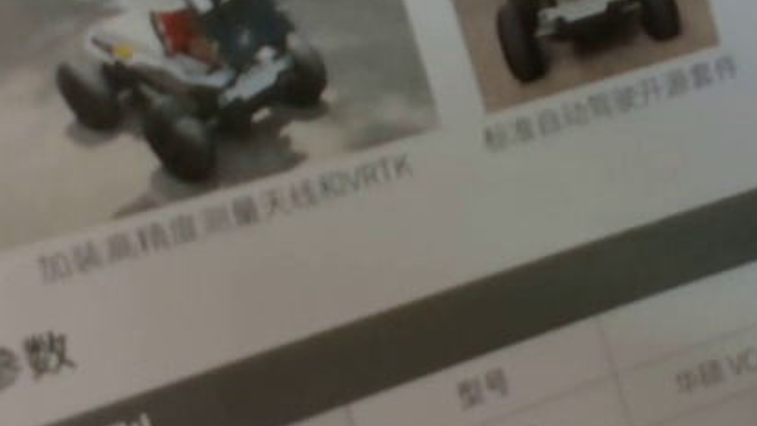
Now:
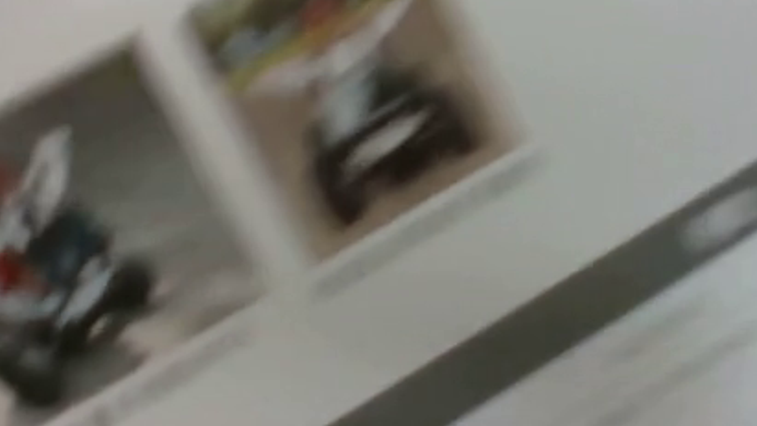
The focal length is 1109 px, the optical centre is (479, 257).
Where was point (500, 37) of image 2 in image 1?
out of view
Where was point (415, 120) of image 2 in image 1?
out of view
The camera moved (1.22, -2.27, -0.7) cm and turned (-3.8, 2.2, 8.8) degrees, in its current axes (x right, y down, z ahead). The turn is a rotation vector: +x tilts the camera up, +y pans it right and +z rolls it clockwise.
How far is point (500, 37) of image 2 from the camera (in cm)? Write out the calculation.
Match in image 1: out of view, so can't triangulate
Estimated depth ≈ 13.0 cm
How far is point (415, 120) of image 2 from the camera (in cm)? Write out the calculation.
Match in image 1: out of view, so can't triangulate
Estimated depth ≈ 12.9 cm
